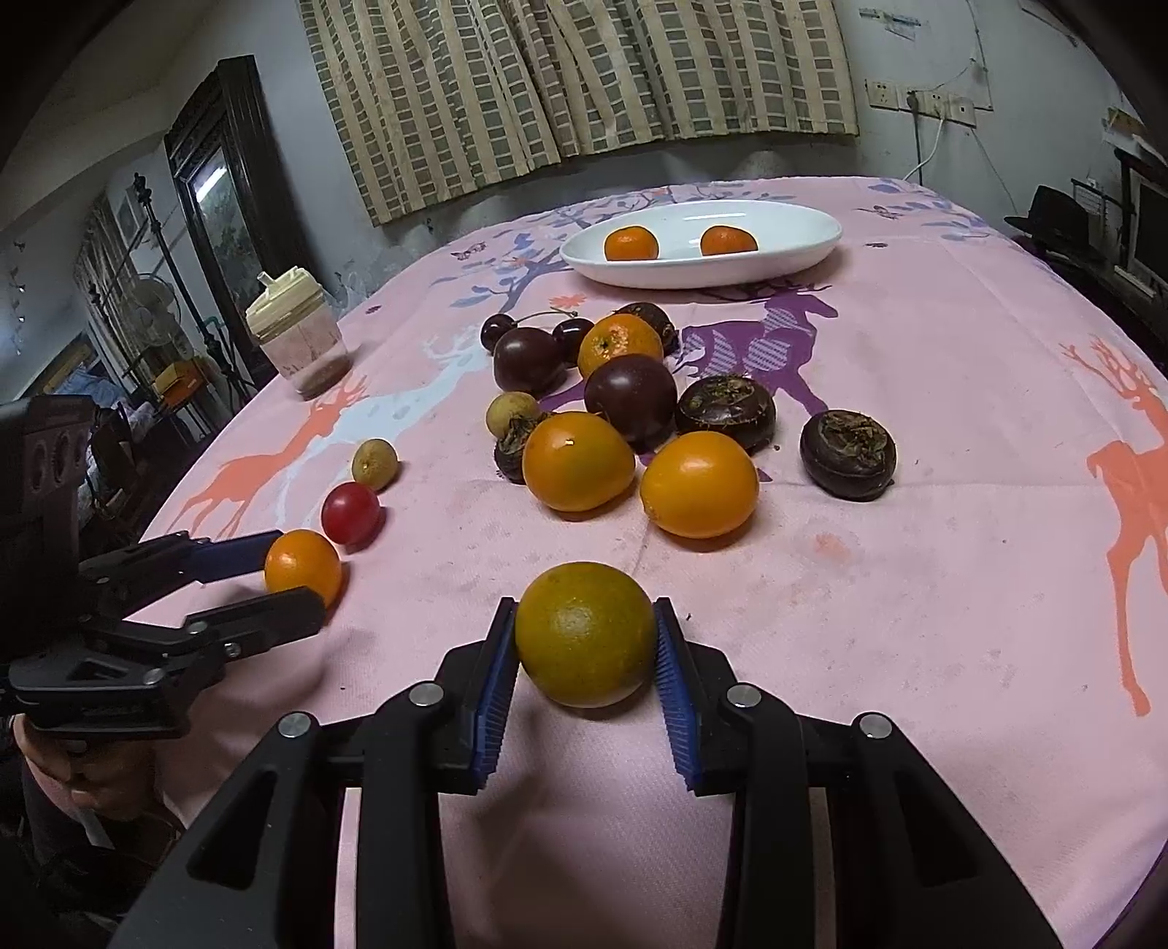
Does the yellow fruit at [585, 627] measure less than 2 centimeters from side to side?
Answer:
No
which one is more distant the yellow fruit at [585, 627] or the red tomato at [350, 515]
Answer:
The red tomato
